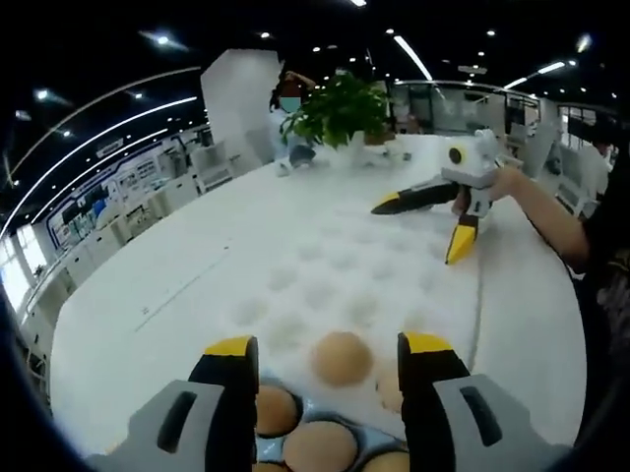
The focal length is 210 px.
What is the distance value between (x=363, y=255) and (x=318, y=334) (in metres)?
0.112

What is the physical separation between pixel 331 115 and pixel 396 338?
59.9 cm

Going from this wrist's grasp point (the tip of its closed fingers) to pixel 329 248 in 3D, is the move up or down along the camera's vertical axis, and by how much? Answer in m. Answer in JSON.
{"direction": "up", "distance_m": 0.040}

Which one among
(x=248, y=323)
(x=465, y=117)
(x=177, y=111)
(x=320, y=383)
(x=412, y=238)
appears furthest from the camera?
(x=465, y=117)

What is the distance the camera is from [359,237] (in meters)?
0.268

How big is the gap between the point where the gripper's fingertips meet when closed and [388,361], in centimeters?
6.1

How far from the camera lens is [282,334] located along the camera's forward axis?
0.530 feet

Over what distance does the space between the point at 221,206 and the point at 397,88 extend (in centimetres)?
578.8

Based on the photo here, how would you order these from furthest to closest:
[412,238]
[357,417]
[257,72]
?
[257,72]
[412,238]
[357,417]

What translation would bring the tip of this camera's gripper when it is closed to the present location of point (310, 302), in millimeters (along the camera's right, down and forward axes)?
(-9, 8, 66)

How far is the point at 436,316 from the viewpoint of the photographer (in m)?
0.148

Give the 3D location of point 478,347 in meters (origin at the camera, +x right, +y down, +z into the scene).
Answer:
(0.143, 0.099, 0.132)

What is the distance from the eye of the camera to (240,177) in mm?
968

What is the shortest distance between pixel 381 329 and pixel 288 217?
32.4 cm

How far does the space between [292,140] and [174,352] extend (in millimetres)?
829

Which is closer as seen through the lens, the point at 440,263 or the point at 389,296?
the point at 389,296

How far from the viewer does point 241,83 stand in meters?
2.304

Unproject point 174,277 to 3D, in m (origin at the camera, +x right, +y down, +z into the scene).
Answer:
(-0.276, 0.070, 0.312)

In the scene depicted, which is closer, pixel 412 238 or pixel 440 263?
pixel 440 263

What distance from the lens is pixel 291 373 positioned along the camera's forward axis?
5.09 inches

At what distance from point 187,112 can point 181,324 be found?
213.08 inches

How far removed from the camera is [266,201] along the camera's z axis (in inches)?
21.70

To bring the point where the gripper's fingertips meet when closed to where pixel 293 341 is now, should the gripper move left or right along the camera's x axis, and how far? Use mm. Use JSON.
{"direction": "left", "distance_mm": 21}

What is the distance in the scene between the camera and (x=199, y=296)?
0.262 m

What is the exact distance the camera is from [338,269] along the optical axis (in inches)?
8.78

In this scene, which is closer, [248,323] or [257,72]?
[248,323]

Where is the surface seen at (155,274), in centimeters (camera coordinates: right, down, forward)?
(-35.9, 7.4, 33.4)
